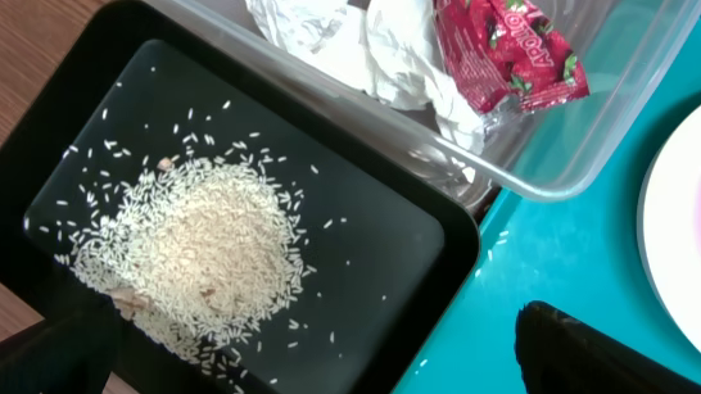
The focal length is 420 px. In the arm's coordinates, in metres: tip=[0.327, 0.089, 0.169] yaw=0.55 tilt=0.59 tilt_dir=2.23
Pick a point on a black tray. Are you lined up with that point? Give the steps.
Black tray: pixel (131, 40)
Spot straight below the gripper: (337, 256)
Error right in the image ≈ -0.142 m
Error up in the image ≈ 0.145 m
Image right, in the arm's axes = (cos(yaw), sin(yaw)) = (cos(0.55), sin(0.55)) = (0.853, 0.523)
Image up, in the arm's axes = (-sin(yaw), cos(yaw)) = (-0.523, 0.853)
Move = error right × image right + error up × image up = -0.142 × (0.853, 0.523) + 0.145 × (-0.523, 0.853) = (-0.197, 0.049) m
Target = tip + move = (0.327, 0.089) + (-0.197, 0.049) = (0.130, 0.138) m
Length of the move = √((-0.197)² + 0.049²) = 0.203 m
Lined up (within 0.02 m)? 0.203 ≥ 0.02, so no
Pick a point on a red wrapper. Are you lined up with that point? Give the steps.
Red wrapper: pixel (507, 55)
Spot straight below the gripper: (337, 256)
Error right in the image ≈ 0.087 m
Error up in the image ≈ 0.106 m
Image right, in the arm's axes = (cos(yaw), sin(yaw)) = (cos(0.55), sin(0.55)) = (0.853, 0.523)
Image up, in the arm's axes = (-sin(yaw), cos(yaw)) = (-0.523, 0.853)
Move = error right × image right + error up × image up = 0.087 × (0.853, 0.523) + 0.106 × (-0.523, 0.853) = (0.019, 0.136) m
Target = tip + move = (0.327, 0.089) + (0.019, 0.136) = (0.346, 0.225) m
Length of the move = √(0.019² + 0.136²) = 0.137 m
Lined up (within 0.02 m)? 0.137 ≥ 0.02, so no
